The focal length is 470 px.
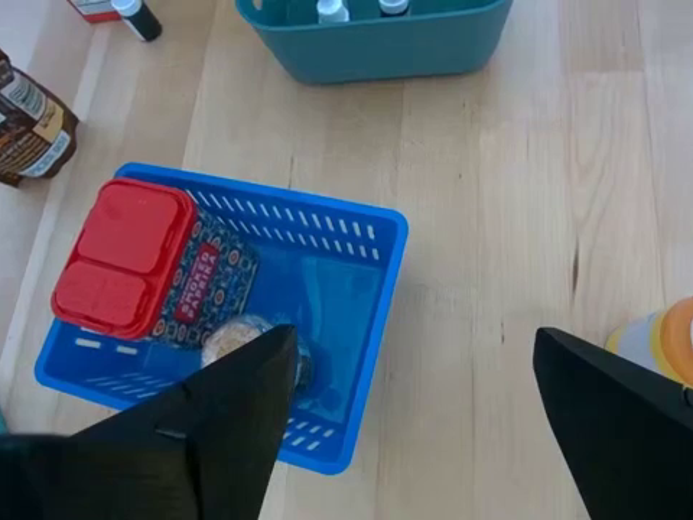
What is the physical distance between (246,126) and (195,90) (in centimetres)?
5.0

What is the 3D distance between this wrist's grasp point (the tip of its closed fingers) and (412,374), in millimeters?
140

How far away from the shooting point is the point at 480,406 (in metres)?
0.231

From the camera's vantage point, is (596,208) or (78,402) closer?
(596,208)

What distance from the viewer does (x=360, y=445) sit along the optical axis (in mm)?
237

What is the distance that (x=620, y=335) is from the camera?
8.27 inches

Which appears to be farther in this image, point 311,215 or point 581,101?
point 581,101

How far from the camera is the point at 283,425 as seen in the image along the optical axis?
9.6 centimetres

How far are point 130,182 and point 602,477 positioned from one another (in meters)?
0.201

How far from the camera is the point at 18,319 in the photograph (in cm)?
29.8

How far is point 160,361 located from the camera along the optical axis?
267mm

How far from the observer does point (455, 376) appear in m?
0.237

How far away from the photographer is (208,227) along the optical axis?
0.219 metres

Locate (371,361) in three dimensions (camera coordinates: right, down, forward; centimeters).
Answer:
(1.1, 4.2, 19.1)

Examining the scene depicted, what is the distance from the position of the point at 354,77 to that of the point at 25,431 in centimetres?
28.4

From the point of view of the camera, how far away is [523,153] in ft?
0.867

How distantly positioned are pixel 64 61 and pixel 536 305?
1.211ft

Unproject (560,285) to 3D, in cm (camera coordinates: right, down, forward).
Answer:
(11.3, 1.3, 23.9)

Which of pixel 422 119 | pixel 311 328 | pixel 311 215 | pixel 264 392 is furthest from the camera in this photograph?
pixel 422 119

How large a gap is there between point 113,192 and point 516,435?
0.714 ft

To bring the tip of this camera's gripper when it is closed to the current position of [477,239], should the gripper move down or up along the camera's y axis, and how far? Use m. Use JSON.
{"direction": "up", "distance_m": 0.032}

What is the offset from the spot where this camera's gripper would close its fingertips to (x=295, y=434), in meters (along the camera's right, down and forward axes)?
(-0.039, 0.058, 0.103)

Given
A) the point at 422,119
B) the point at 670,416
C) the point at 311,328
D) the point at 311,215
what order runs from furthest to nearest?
the point at 422,119, the point at 311,328, the point at 311,215, the point at 670,416

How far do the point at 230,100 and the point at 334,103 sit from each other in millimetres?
71

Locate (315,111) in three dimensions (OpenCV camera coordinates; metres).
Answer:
(-0.019, -0.094, 0.299)

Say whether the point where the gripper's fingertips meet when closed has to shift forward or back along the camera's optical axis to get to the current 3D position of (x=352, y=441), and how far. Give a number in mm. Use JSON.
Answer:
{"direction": "forward", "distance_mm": 75}
